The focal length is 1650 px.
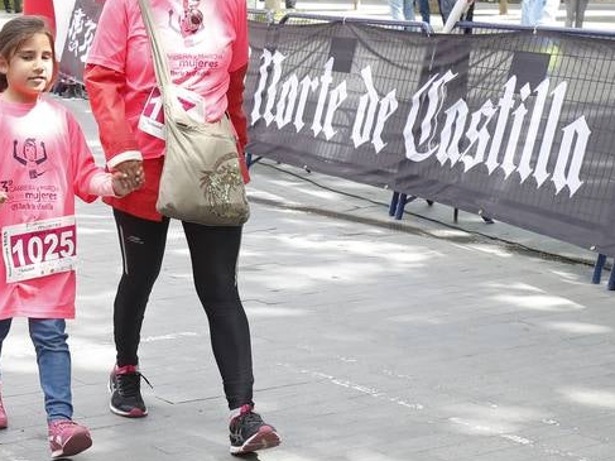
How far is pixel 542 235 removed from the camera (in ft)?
31.1

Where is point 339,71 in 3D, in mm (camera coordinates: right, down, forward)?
(215, -1095, 11397)

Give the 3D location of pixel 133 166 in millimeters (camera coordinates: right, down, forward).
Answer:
(-549, -202, 5184)

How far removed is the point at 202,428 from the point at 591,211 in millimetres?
3421

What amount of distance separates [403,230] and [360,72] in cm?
144

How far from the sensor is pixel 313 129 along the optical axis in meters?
11.6

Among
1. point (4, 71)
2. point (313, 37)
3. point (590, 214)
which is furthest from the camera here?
point (313, 37)

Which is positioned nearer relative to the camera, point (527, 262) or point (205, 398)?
point (205, 398)

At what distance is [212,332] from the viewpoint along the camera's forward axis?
556cm

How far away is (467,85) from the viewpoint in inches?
391

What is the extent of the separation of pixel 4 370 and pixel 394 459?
1815mm

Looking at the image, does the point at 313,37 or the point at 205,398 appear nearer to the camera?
the point at 205,398

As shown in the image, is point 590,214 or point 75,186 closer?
point 75,186

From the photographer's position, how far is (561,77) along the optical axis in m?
9.08

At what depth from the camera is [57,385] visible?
5.40m

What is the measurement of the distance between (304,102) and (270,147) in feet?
1.63

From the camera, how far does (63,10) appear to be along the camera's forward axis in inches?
655

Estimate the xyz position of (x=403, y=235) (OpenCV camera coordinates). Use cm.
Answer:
(57, 3, 1001)

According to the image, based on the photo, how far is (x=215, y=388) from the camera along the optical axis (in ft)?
21.2

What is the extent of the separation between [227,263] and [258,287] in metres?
2.87

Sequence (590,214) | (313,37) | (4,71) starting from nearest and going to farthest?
(4,71) < (590,214) < (313,37)

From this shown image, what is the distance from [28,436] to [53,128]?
1094 mm

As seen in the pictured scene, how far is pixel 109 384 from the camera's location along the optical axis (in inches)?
253
